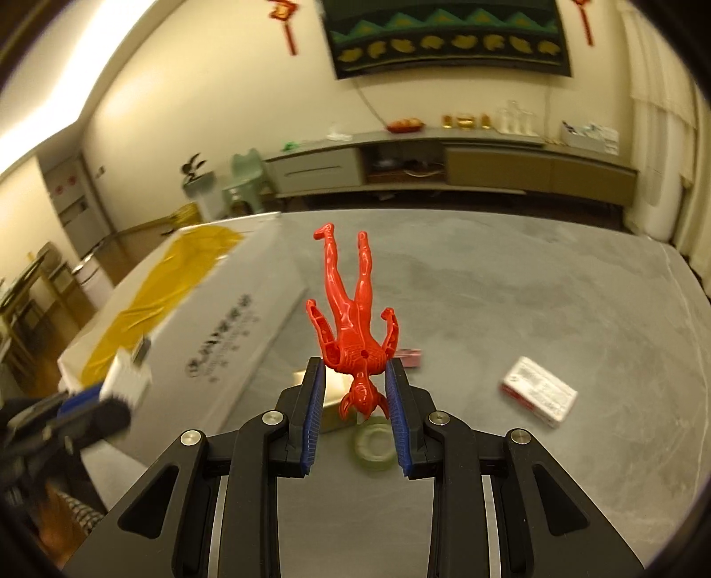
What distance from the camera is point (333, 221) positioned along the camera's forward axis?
0.540 m

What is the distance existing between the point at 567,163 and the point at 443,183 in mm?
696

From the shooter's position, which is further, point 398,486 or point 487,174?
point 487,174

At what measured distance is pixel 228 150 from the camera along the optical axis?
1.922 metres

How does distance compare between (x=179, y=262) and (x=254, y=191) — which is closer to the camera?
(x=179, y=262)

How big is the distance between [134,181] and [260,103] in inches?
93.73

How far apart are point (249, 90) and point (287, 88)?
336 millimetres

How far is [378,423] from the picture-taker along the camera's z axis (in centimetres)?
21.0

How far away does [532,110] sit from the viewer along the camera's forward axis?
3.172 feet

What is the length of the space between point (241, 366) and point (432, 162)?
5.215 feet

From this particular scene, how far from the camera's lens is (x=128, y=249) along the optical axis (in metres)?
2.621

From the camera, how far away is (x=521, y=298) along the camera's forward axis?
0.286m

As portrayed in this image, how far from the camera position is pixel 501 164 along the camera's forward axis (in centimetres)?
108.7

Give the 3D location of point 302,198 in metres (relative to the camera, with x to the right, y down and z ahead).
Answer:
(-0.378, -0.718, 1.962)

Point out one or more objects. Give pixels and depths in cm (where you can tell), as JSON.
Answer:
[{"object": "long cabinet", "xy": [445, 165]}, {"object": "grey table", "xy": [533, 289], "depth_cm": 29.0}, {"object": "pale flat box", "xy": [331, 400], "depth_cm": 19.6}, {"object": "pink packet", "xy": [409, 358], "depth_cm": 25.2}, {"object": "clear tape roll", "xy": [373, 445]}]

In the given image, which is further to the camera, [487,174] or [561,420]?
[487,174]

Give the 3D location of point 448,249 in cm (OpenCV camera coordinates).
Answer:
(14.3, -6.6, 38.9)

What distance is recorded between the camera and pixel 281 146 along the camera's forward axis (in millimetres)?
1790
